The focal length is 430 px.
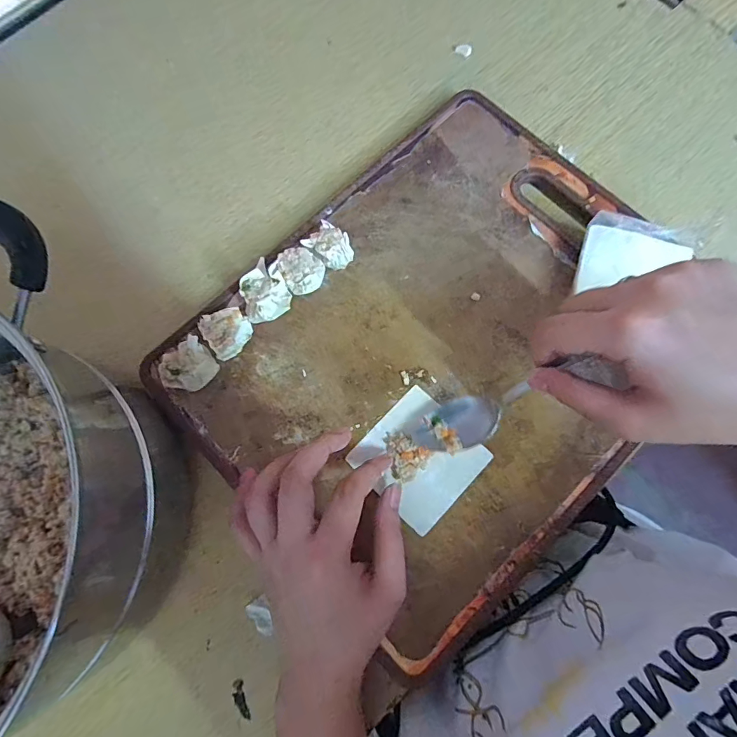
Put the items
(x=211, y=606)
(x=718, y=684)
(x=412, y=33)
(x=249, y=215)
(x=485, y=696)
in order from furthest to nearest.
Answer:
(x=412, y=33) > (x=249, y=215) > (x=211, y=606) > (x=485, y=696) > (x=718, y=684)

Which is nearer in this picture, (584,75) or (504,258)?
(504,258)

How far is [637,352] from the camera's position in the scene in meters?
0.193

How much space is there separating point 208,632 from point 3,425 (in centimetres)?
20.0

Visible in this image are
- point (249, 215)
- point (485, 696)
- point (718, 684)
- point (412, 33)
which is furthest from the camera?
point (412, 33)

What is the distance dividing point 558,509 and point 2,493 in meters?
0.372

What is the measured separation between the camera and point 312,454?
25.4cm

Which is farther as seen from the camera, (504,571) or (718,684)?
(504,571)

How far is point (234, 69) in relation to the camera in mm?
408

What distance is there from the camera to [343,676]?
242 millimetres

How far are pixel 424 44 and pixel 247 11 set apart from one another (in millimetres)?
175

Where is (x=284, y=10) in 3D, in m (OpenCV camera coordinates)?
(-0.082, -0.350, 0.416)

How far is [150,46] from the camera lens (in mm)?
416

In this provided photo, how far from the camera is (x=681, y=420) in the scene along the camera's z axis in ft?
0.639

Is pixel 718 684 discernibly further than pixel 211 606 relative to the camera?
No

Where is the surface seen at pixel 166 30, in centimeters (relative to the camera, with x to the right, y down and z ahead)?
(-19.9, -33.2, 41.8)

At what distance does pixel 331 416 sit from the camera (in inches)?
12.39

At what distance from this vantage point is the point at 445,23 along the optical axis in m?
0.418

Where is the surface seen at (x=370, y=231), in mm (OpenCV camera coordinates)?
(2, -112, 350)

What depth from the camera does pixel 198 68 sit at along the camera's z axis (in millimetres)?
409

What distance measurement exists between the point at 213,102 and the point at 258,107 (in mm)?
43

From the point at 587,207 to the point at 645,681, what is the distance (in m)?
0.319

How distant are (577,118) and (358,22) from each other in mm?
233
